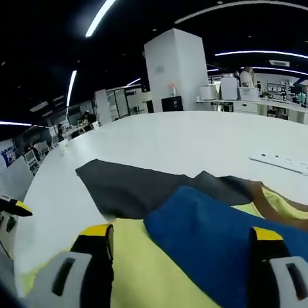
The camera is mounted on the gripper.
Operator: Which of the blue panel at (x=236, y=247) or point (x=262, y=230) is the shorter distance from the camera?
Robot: point (x=262, y=230)
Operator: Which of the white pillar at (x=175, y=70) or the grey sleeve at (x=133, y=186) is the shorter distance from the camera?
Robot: grey sleeve
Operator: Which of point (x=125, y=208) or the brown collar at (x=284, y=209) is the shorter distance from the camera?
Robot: brown collar at (x=284, y=209)
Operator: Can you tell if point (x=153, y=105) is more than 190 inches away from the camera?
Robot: no
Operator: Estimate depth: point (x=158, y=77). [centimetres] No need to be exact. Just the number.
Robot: 257
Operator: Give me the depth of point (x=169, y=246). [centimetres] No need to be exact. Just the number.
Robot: 12
